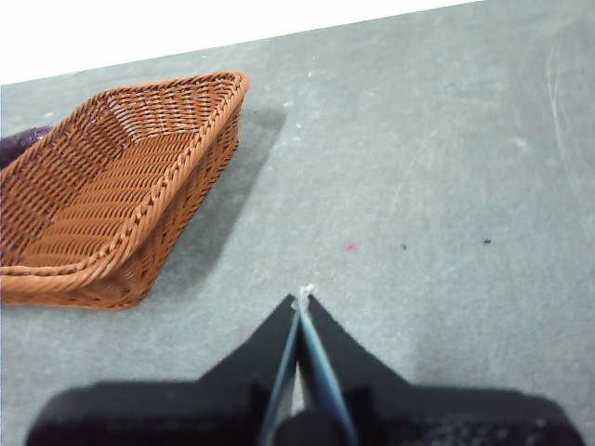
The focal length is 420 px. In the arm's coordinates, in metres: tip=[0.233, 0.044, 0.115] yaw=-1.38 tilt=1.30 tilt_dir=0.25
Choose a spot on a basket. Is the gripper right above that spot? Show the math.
Basket: at (99, 199)
Where the gripper would land: below the image
Gap right in the image ≈ -0.218 m
Gap up in the image ≈ 0.245 m
Image right, in the arm's axes = (cos(yaw), sin(yaw)) = (cos(-1.38), sin(-1.38)) = (0.190, -0.982)
Image up, in the arm's axes = (-sin(yaw), cos(yaw)) = (0.982, 0.190)
Move = gap right × image right + gap up × image up = -0.218 × (0.190, -0.982) + 0.245 × (0.982, 0.190) = (0.199, 0.261) m
Goal = tip + move = (0.233, 0.044) + (0.199, 0.261) = (0.432, 0.305) m
Distance to move = √(0.199² + 0.261²) = 0.328 m
Lined up (within 0.02 m)? 0.328 ≥ 0.02, so no
